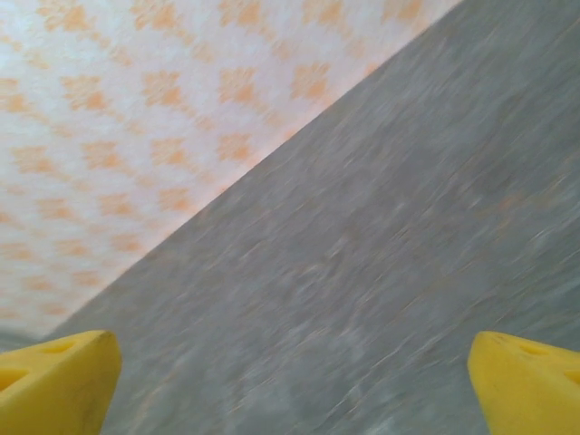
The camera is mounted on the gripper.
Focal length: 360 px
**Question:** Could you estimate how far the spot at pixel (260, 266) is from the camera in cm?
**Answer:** Around 40.4 cm

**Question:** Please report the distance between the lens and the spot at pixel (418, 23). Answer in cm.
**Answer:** Around 42.3 cm

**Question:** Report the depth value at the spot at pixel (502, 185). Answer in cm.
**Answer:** Around 26.2 cm

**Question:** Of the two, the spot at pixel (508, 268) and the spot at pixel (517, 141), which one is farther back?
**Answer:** The spot at pixel (517, 141)

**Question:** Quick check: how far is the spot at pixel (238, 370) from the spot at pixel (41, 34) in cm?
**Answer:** Around 42.0 cm

